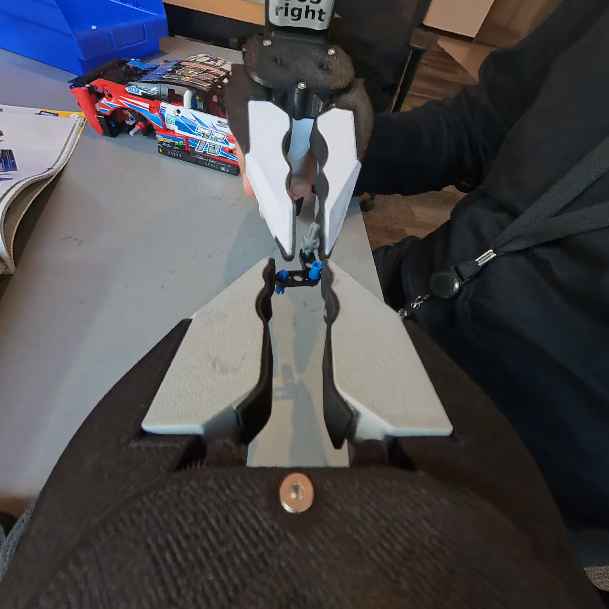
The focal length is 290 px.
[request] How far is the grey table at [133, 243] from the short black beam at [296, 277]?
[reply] That's roughly 188 mm.
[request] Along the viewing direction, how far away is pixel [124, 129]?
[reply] 344 mm.
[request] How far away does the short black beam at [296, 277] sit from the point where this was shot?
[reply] Roughly 144 mm from the viewpoint.
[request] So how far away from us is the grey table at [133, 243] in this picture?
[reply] The depth is 253 mm.
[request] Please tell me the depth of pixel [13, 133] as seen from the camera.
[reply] Estimated at 304 mm.
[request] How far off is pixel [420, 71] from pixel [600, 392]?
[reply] roughly 4378 mm
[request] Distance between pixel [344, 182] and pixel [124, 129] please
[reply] About 340 mm.
